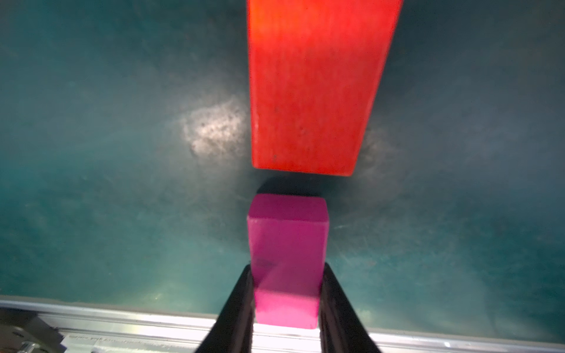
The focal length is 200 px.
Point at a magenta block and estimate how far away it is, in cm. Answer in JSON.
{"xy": [287, 221], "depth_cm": 7.0}
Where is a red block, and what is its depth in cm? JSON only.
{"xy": [320, 43], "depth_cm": 4.3}
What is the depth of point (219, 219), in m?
0.094
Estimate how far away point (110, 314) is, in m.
0.156
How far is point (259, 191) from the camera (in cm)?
8.4
